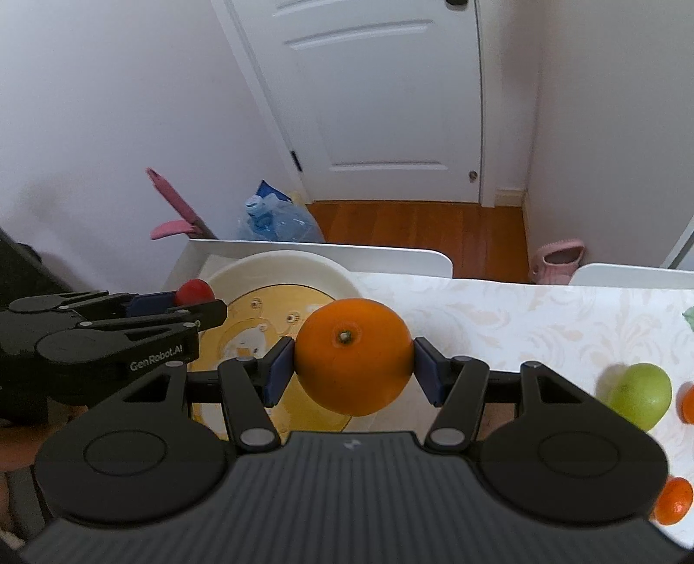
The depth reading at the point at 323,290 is 27.5 centimetres.
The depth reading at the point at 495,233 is 118.9 centimetres.
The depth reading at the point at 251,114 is 107.4 centimetres.
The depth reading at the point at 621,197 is 37.1 centimetres.
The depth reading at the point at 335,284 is 26.3 centimetres.
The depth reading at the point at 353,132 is 114.1 centimetres.
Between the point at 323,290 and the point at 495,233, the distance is 110.2 centimetres.
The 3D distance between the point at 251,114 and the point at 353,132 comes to 39.2 centimetres.
